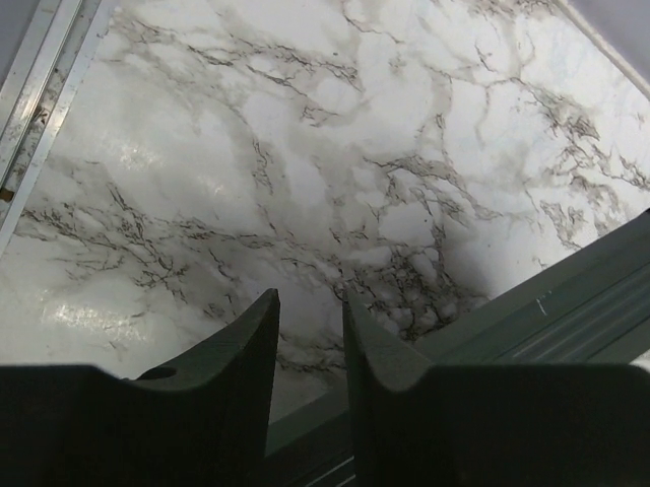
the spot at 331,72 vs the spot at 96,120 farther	The spot at 331,72
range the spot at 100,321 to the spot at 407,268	250 mm
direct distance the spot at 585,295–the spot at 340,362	227 mm
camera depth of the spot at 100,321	279 mm
